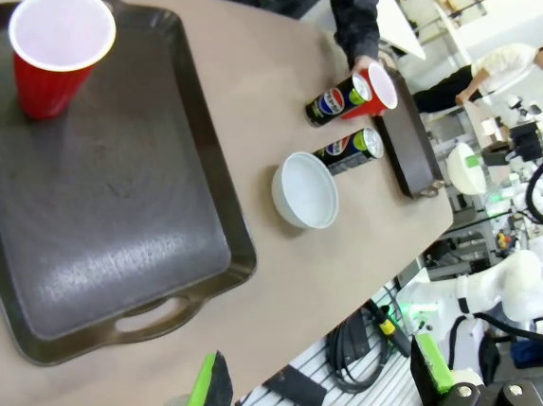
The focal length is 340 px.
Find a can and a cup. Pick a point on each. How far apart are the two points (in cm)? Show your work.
Can: pixel (352, 91), depth ≈ 53.4 cm
Cup: pixel (62, 28), depth ≈ 23.7 cm
Offset in the image plane ≈ 31.9 cm
Depth offset = 53.4 - 23.7 = 29.7 cm
Total distance = sqrt(offset in the image plane^2 + depth offset^2) = sqrt(31.9^2 + 29.7^2) = 43.6 cm
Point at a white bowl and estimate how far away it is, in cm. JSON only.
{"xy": [304, 189], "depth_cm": 53.0}
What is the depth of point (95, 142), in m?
0.316
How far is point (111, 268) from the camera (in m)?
0.306
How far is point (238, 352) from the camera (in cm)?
40.1
